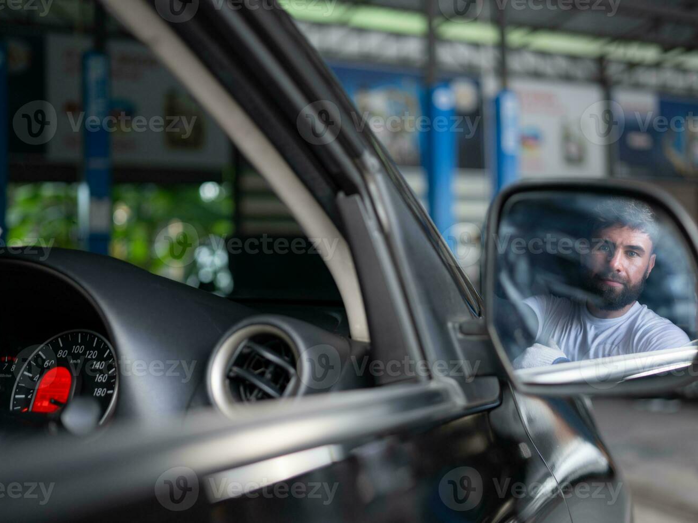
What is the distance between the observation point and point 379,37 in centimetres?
1778

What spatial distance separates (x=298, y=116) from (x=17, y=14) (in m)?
8.29

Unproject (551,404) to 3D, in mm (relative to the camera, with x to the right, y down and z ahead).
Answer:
(373, 263, 1261)

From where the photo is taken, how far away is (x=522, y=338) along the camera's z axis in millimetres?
926

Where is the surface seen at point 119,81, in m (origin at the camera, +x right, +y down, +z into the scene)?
(-2.62, -2.06, 7.85)

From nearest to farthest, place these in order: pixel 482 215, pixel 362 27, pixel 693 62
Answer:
pixel 482 215 → pixel 362 27 → pixel 693 62

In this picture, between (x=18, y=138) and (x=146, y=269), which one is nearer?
(x=146, y=269)

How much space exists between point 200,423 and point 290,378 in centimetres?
23

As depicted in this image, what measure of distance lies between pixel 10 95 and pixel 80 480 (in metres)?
7.99

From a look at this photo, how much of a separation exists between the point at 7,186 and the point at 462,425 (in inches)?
254

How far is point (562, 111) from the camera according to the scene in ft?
35.0

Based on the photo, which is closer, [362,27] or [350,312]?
[350,312]

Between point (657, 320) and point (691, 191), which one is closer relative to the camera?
point (657, 320)

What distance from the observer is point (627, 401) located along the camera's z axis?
6.85 metres

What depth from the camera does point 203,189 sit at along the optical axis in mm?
8174

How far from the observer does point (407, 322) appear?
901 millimetres

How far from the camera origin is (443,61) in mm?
18626

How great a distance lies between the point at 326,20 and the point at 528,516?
16.2m

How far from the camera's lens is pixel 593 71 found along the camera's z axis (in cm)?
1879

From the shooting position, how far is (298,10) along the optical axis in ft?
39.3

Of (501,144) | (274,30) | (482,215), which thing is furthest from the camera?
(482,215)

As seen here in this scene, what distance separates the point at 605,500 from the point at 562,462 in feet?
0.42

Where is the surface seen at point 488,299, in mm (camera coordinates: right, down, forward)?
(177, 49, 871)
